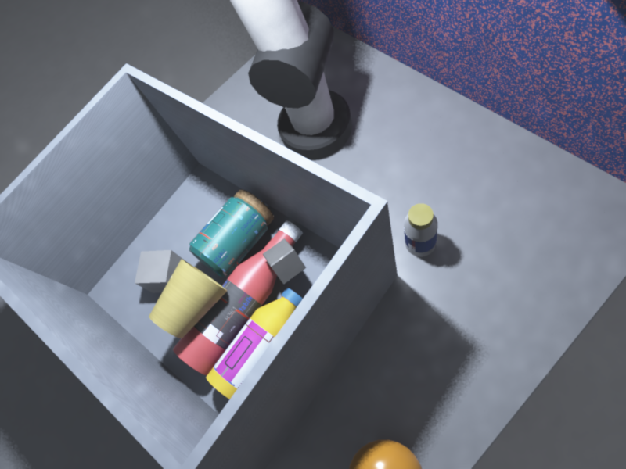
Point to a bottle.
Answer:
(232,307)

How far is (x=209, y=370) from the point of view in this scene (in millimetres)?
584

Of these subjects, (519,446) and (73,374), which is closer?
(73,374)

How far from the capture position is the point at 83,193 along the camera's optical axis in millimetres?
614

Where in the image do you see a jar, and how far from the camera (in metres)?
(232, 233), 0.619 metres

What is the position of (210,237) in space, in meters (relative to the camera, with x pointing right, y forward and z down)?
(-0.141, 0.616, 0.004)

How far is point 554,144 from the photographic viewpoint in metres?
0.65

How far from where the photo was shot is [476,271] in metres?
0.60

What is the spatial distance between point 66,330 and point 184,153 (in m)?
0.34

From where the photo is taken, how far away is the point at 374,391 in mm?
565

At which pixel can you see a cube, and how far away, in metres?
(284,260), 0.574 metres

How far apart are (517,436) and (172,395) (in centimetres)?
99.8

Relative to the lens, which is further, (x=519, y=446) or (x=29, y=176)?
(x=519, y=446)

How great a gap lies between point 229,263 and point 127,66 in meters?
0.29

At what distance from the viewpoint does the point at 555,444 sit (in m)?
1.14

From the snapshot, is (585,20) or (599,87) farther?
(599,87)

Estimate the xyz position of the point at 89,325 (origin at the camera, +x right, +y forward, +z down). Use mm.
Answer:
(-278, 559, 114)

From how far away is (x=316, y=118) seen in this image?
67.1cm

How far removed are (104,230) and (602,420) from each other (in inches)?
48.86

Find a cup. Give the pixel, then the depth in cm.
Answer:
(185, 299), 54.5 cm

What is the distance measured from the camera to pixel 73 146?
0.57 m
